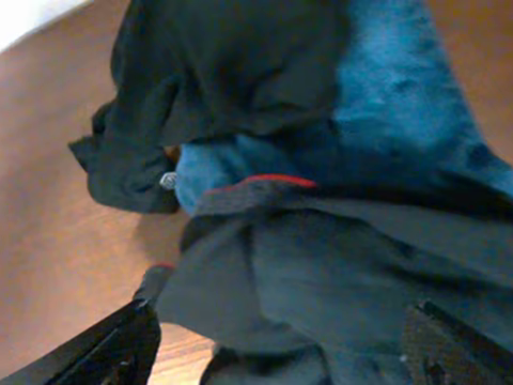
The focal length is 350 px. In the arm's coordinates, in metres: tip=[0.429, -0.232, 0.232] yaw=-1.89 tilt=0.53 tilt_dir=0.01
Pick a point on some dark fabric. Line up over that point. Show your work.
Dark fabric: pixel (307, 268)
Spot straight below the gripper: (313, 265)
Error right in the picture ≈ -0.003 m
Error up in the picture ≈ -0.002 m
Picture right, in the arm's axes = (cos(yaw), sin(yaw)) = (cos(-1.89), sin(-1.89)) = (-0.314, -0.949)
Picture up, in the arm's axes = (-sin(yaw), cos(yaw)) = (0.949, -0.314)
Move = error right × picture right + error up × picture up = -0.003 × (-0.314, -0.949) + (-0.002) × (0.949, -0.314) = (-0.001, 0.003) m
New position = tip + move = (0.429, -0.232) + (-0.001, 0.003) = (0.428, -0.229) m
Distance to move = √((-0.001)² + 0.003²) = 0.003 m
Already lined up (within 0.02 m)? 0.003 < 0.02, so yes
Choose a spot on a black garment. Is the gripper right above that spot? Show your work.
Black garment: pixel (223, 64)
Spot straight below the gripper: (313, 265)
Error right in the picture ≈ -0.067 m
Error up in the picture ≈ 0.135 m
Picture right, in the arm's axes = (cos(yaw), sin(yaw)) = (cos(-1.89), sin(-1.89)) = (-0.314, -0.949)
Picture up, in the arm's axes = (-sin(yaw), cos(yaw)) = (0.949, -0.314)
Move = error right × picture right + error up × picture up = -0.067 × (-0.314, -0.949) + 0.135 × (0.949, -0.314) = (0.149, 0.021) m
New position = tip + move = (0.429, -0.232) + (0.149, 0.021) = (0.578, -0.211) m
Distance to move = √(0.149² + 0.021²) = 0.150 m
Lined up (within 0.02 m)? 0.150 ≥ 0.02, so no
